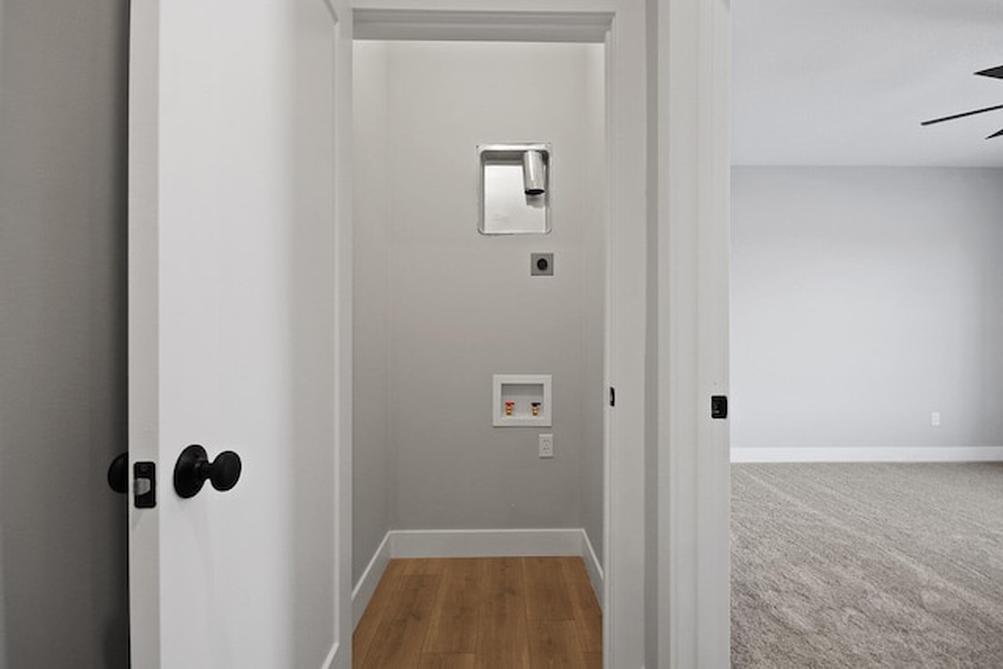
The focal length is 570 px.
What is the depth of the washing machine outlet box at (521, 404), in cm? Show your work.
Edges: (492, 400), (551, 400)
True size ≈ 30.8 cm
Size in the image = 551 - 492 = 59 px
Distance from the camera = focal length · true size / size in the image = 570 · 30.8 / 59 = 297.6 cm
